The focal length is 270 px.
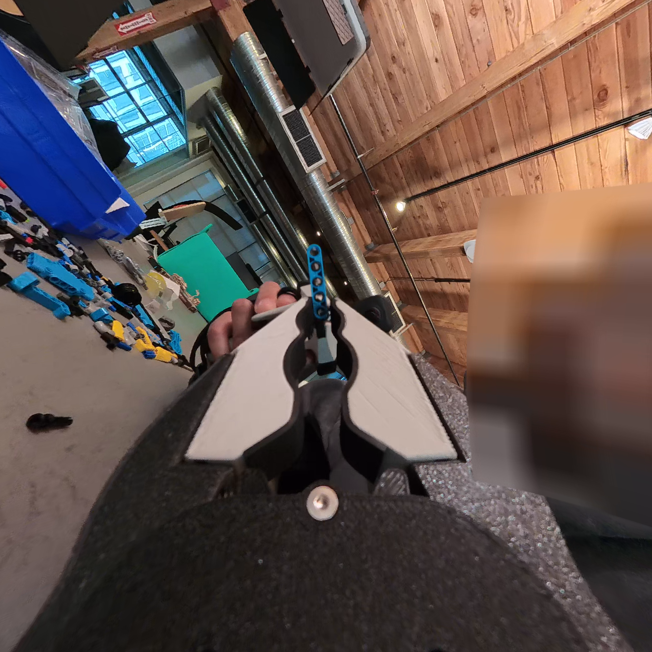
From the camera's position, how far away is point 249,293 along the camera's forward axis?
4.726 ft

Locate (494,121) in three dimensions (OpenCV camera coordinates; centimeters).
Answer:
(143.3, -173.5, 231.9)

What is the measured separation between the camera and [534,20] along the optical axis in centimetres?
177.3

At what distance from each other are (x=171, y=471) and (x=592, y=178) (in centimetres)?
307.7

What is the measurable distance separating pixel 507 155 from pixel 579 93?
0.581 meters

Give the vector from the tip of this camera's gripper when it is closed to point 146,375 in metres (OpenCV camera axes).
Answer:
(-0.204, 0.071, 0.159)

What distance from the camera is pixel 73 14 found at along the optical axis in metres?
0.311

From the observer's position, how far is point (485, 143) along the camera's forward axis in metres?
2.481

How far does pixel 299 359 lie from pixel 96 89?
4517 mm

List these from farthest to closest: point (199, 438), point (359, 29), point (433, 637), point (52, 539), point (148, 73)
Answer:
point (148, 73)
point (359, 29)
point (52, 539)
point (199, 438)
point (433, 637)

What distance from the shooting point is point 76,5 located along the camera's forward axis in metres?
0.310

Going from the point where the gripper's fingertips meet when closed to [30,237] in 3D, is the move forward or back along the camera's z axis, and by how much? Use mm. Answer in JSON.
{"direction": "forward", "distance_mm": 129}

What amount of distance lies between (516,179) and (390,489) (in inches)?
127.89

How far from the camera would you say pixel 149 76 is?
4810mm

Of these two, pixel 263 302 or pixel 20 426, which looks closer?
pixel 20 426

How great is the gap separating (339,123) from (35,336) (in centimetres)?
434.7

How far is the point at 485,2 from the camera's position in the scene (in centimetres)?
190.5

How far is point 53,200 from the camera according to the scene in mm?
352

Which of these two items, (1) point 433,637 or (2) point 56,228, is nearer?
(1) point 433,637

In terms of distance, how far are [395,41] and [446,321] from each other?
10.564 feet

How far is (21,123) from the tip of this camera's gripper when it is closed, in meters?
0.460

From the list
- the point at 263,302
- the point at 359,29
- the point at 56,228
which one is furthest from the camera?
the point at 359,29

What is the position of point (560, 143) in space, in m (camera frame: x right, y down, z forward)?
(1.673, -1.298, 1.949)

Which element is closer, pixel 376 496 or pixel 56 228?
pixel 376 496

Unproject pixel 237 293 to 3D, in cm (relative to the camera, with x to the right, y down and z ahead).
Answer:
(-45.6, -16.6, 141.6)

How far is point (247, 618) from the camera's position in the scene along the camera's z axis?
3.9cm

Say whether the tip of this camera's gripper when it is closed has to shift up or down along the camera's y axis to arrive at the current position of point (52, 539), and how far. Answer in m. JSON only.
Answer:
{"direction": "down", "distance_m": 0.105}
